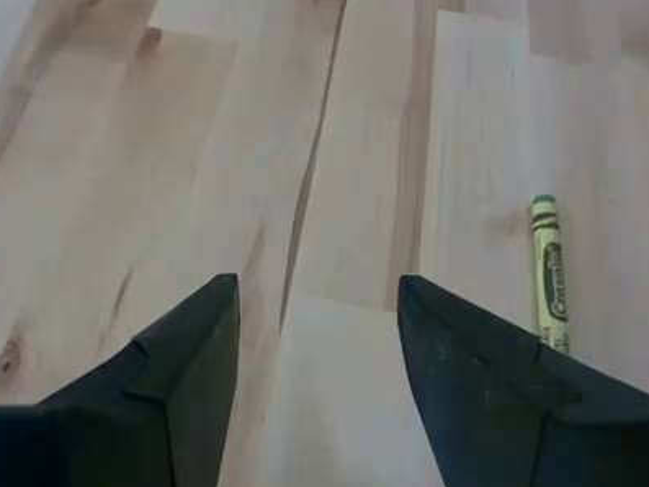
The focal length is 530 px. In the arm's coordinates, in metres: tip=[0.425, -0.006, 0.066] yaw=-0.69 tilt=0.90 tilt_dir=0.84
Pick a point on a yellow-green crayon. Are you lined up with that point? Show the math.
Yellow-green crayon: pixel (550, 275)
Going straight down, the gripper lands at: (295, 379)
Error right in the image ≈ 0.089 m
Error up in the image ≈ 0.033 m
Image right, in the arm's axes = (cos(yaw), sin(yaw)) = (cos(-0.69), sin(-0.69)) = (0.771, -0.637)
Image up, in the arm's axes = (-sin(yaw), cos(yaw)) = (0.637, 0.771)
Move = error right · image right + error up · image up = 0.089 · (0.771, -0.637) + 0.033 · (0.637, 0.771) = (0.090, -0.031) m
Goal = tip + move = (0.425, -0.006) + (0.090, -0.031) = (0.515, -0.037) m
Length of the move = √(0.090² + (-0.031)²) = 0.095 m
Lined up (within 0.02 m)? 0.095 ≥ 0.02, so no
